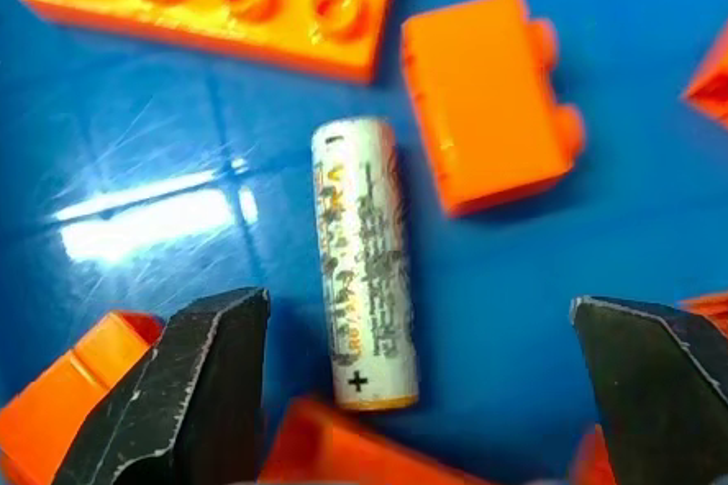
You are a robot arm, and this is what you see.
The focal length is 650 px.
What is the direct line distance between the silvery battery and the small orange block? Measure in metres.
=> 0.03 m
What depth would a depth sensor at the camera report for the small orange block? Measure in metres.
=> Roughly 0.10 m.
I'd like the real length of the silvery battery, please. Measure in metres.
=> Roughly 0.05 m at its longest.
